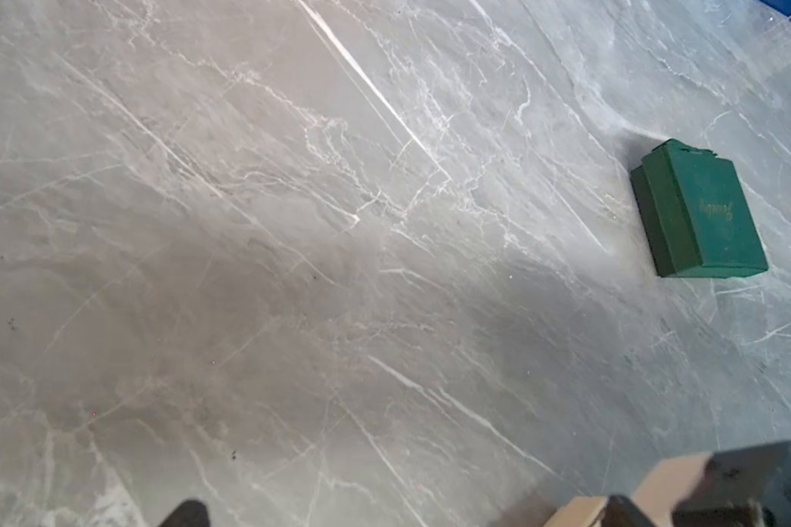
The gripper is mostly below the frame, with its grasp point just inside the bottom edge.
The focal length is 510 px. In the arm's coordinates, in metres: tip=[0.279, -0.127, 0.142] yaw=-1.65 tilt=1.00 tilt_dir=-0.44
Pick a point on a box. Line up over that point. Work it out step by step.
Box: at (704, 240)
Where the gripper would land: (249, 506)
Gap right in the picture ≈ 0.276 m
Gap up in the picture ≈ 0.147 m
Picture right, in the arm's axes = (cos(yaw), sin(yaw)) = (cos(-1.65), sin(-1.65)) = (-0.079, -0.997)
Picture up, in the arm's axes = (-sin(yaw), cos(yaw)) = (0.997, -0.079)
Move = gap right × picture right + gap up × picture up = 0.276 × (-0.079, -0.997) + 0.147 × (0.997, -0.079) = (0.125, -0.287) m
Target = tip + move = (0.279, -0.127) + (0.125, -0.287) = (0.404, -0.414) m
Distance to move = √(0.125² + (-0.287)²) = 0.313 m
Lined up to begin with (within 0.02 m)? 0.313 ≥ 0.02, so no
